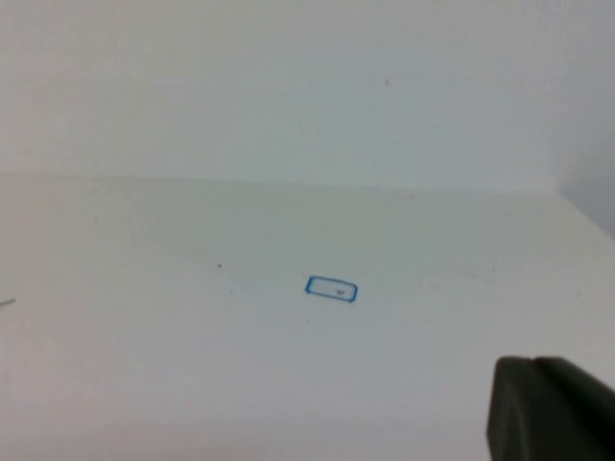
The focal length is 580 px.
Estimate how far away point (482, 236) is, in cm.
56.5
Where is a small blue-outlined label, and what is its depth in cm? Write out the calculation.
Position in the image: (325, 287)
Opposite edges: (307, 283), (356, 293)
Apparent span = sqrt((356 - 307)^2 + (293 - 283)^2) = 50 px
True span: about 4.0 cm
Distance from the camera = focal length * true span / apparent span = 580 * 4.0 / 50 = 46.4 cm
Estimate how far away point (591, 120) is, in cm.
63.0
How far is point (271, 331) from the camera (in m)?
0.41
